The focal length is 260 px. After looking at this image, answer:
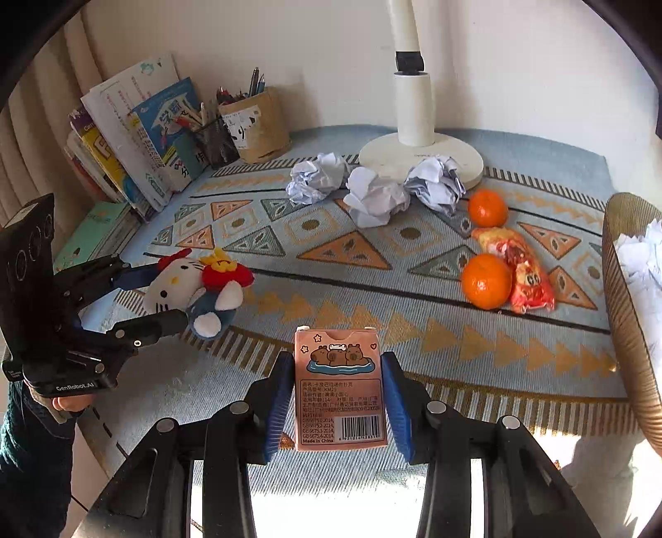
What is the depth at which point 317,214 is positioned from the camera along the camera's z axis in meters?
0.262

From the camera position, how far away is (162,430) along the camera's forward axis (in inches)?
2.41

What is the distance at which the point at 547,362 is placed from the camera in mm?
130

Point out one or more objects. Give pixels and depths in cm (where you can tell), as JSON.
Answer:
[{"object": "woven bowl", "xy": [626, 299]}, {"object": "pink card box", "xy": [341, 393], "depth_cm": 10.5}, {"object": "red snack packet", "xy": [526, 269], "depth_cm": 14.6}]

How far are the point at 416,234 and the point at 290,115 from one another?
1.125 feet

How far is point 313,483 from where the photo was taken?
12.7 centimetres

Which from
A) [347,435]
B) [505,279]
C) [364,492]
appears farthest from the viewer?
[505,279]

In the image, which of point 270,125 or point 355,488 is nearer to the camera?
point 355,488

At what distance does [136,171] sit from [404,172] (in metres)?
0.447

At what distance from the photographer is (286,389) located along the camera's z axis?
101mm

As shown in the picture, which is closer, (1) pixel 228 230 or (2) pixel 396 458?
(2) pixel 396 458

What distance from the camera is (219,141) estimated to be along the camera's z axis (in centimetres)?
38.5

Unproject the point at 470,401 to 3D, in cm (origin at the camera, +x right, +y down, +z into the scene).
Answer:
(8.6, 6.8, 13.4)

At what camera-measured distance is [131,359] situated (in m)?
0.210

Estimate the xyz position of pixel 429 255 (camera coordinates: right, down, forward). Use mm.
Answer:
(80, -32, 203)

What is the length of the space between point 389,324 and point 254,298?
117mm

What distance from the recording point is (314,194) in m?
0.259

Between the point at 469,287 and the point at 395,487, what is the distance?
139mm
